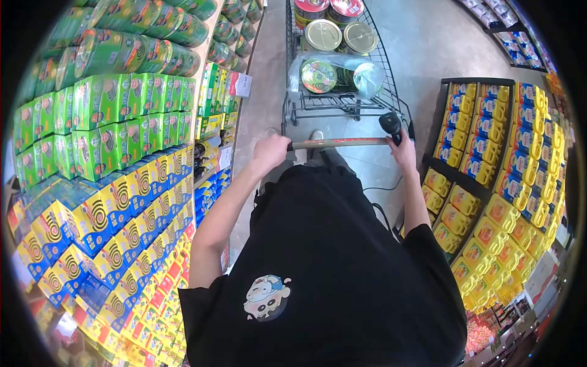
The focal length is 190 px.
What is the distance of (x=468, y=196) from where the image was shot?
34.08 inches

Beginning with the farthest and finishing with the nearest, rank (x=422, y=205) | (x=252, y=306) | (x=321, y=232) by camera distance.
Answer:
(x=422, y=205)
(x=321, y=232)
(x=252, y=306)

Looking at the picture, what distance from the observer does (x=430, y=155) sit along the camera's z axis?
1347 mm

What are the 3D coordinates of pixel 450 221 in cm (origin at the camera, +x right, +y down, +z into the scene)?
(116.5, 22.9, 99.3)

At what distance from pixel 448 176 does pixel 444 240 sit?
532 mm

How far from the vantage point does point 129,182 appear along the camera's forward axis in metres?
0.400

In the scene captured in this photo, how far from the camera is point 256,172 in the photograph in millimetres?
431

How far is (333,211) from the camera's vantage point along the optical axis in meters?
0.348

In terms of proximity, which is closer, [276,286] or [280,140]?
[276,286]

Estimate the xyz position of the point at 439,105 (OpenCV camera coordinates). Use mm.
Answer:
(1383, -788, 1202)

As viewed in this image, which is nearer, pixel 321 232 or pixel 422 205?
pixel 321 232

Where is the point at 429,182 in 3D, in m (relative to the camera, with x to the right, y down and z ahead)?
(1.181, -0.070, 1.287)

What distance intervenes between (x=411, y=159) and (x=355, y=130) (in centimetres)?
107.2

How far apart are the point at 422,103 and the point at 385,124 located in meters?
1.215

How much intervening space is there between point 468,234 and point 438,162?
2.194ft

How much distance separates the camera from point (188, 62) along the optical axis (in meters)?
0.525

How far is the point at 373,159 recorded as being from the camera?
1.513 m

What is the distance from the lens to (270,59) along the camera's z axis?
47.35 inches

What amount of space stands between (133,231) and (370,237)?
2.170ft

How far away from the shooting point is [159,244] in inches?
23.50

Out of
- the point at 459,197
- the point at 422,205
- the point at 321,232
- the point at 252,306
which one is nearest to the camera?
the point at 252,306

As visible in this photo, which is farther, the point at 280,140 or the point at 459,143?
the point at 459,143

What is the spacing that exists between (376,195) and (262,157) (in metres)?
1.649
